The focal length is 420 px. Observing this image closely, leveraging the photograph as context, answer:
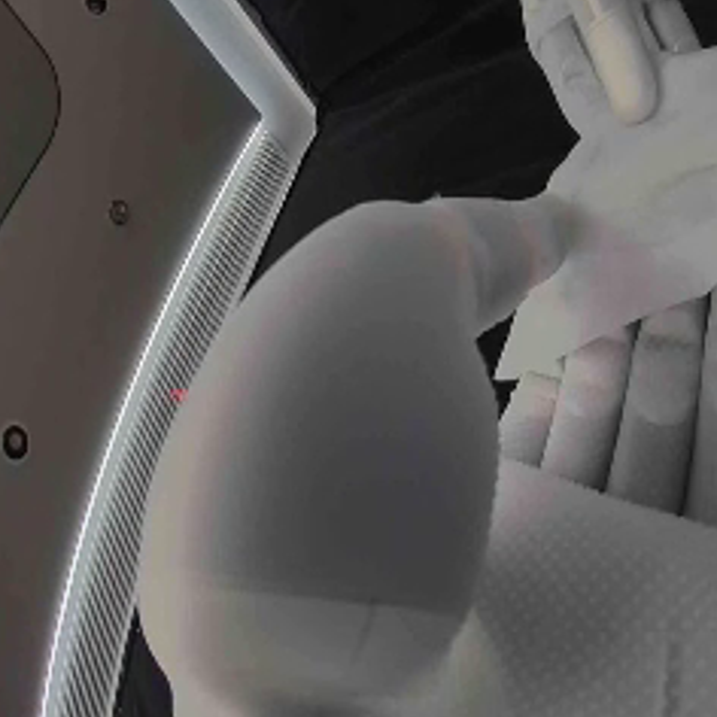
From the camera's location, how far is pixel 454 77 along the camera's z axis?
3.396 ft

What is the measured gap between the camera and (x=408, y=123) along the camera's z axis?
43.35 inches

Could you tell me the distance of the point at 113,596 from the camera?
1096mm

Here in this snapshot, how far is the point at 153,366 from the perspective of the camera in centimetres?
120.9

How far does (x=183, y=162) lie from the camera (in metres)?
1.229

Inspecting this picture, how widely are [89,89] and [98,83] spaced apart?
33 millimetres

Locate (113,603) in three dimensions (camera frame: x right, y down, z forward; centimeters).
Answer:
(-73.7, 59.1, 109.4)

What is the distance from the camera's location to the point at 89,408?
1094 millimetres

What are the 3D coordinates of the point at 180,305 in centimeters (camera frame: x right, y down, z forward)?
(-55.7, -11.6, 125.3)

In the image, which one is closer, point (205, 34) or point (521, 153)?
point (521, 153)

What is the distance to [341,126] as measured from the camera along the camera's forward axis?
1.396 meters

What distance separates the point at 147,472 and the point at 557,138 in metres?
1.297

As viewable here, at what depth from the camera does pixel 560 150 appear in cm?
69.0

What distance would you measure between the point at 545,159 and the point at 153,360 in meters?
1.151

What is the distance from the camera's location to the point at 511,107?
829 millimetres

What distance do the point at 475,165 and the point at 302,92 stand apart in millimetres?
923

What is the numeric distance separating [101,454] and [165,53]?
0.988 meters

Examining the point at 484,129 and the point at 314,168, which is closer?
the point at 484,129

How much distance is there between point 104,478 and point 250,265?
2.297ft

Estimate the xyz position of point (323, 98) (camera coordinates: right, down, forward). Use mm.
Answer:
(-163, -800, 1494)
